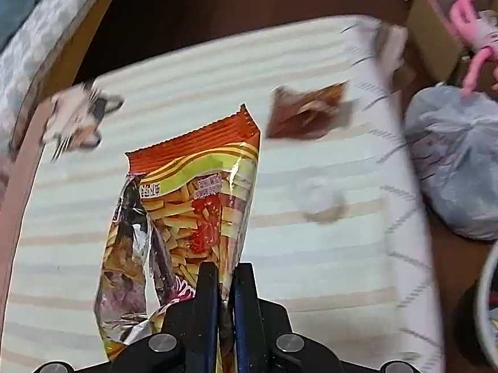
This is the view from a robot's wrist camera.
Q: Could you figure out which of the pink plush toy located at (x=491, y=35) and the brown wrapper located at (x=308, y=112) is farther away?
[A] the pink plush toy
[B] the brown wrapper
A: A
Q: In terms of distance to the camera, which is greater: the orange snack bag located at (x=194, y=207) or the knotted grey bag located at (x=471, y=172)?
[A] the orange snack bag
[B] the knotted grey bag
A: B
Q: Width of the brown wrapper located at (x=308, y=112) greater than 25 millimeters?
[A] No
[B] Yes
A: B
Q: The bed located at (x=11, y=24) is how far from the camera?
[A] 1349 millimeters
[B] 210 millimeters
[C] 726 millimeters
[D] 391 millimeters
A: C
